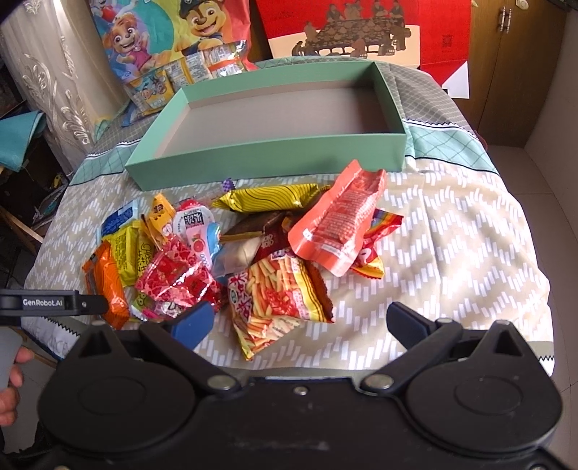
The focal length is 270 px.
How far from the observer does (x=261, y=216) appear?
25.8 cm

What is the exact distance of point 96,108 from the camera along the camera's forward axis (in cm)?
54.5

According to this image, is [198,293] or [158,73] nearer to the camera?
[198,293]

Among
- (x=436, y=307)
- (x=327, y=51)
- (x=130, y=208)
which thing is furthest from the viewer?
(x=327, y=51)

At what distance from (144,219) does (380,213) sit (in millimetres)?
270

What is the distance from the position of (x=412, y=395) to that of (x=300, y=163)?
11.52 inches

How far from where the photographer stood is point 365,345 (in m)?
0.200

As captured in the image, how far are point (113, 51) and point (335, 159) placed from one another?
23.00 inches

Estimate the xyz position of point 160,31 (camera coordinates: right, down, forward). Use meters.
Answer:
(-0.302, -0.451, 0.397)

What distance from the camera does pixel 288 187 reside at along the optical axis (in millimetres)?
248

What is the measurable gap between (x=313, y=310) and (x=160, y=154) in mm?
383

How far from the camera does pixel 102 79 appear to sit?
50.9 cm

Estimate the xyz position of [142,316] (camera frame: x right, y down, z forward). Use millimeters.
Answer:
(-157, 78, 230)

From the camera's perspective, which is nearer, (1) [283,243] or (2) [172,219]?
(1) [283,243]

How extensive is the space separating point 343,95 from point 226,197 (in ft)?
1.013

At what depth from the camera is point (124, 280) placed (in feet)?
0.915

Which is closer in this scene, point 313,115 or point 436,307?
point 436,307

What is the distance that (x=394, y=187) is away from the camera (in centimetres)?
29.0

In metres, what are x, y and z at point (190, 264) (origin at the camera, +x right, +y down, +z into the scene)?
(-0.099, 0.023, 0.233)

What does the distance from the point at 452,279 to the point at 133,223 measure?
0.374 m

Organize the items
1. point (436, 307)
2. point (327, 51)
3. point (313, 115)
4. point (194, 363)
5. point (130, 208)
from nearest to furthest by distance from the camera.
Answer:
point (194, 363), point (436, 307), point (130, 208), point (313, 115), point (327, 51)

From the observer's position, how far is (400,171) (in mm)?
311

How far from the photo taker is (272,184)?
31.9cm
